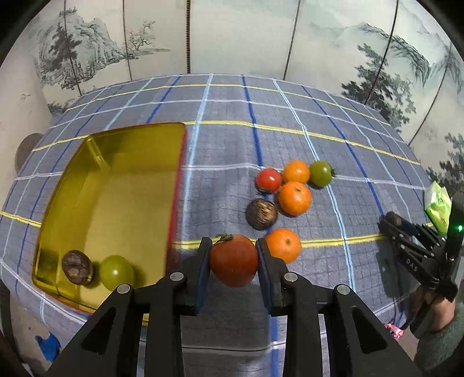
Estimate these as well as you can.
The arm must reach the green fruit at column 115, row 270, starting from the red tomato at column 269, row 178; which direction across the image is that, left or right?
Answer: left
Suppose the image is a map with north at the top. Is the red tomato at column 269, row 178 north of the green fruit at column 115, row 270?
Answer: yes
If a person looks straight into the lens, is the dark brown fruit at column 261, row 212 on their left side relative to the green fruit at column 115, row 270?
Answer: yes
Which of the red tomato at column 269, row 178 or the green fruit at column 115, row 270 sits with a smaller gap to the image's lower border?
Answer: the green fruit
